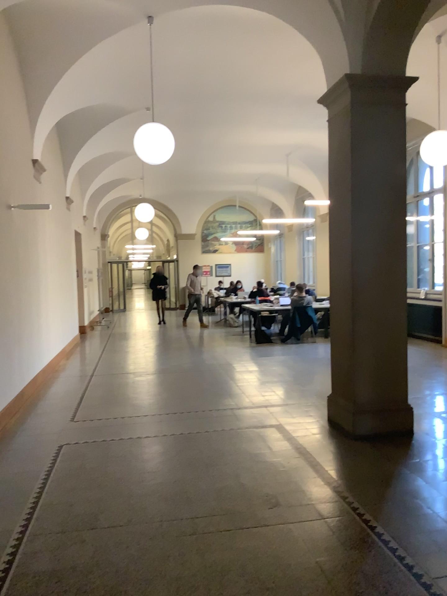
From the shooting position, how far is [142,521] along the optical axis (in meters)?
3.08

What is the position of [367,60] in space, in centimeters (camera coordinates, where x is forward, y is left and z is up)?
(445, -131, 208)

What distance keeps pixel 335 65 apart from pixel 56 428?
4.50 meters

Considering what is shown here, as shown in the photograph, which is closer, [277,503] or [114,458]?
[277,503]

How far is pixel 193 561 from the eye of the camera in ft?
8.68

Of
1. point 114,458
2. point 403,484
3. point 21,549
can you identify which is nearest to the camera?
point 21,549

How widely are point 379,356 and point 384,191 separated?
59.6 inches

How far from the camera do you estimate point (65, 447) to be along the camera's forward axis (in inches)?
174

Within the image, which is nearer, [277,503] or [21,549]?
[21,549]

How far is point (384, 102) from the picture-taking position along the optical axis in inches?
176

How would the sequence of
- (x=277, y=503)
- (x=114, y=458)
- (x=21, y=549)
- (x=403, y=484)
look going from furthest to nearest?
(x=114, y=458), (x=403, y=484), (x=277, y=503), (x=21, y=549)

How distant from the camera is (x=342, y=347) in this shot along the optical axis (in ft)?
16.0

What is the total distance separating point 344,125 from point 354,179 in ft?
1.73

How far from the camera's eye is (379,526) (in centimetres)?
296

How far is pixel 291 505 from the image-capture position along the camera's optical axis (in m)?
3.24

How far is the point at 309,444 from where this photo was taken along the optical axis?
4348 millimetres

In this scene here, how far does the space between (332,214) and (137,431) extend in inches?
113

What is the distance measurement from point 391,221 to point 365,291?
676 mm

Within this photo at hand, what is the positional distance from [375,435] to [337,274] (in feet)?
5.05

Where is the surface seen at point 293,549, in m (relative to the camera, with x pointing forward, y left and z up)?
(2.73, -0.39, -1.43)

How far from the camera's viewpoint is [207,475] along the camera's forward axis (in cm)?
375

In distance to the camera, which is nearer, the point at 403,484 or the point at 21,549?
the point at 21,549

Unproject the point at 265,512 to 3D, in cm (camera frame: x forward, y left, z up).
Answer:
(315, -27, -141)
